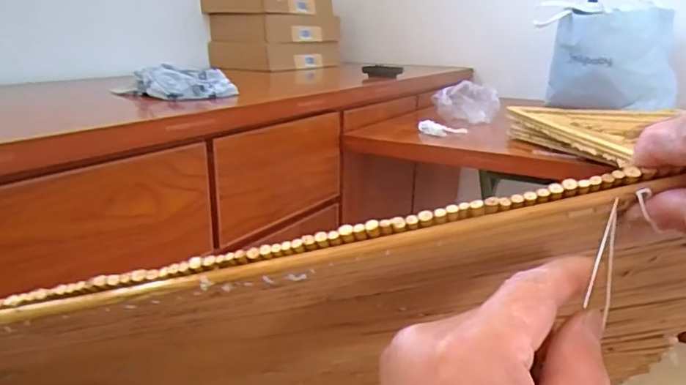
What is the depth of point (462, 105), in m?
1.219
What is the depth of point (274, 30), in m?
1.621
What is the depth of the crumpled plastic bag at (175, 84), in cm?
98.7
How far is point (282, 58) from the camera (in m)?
1.642
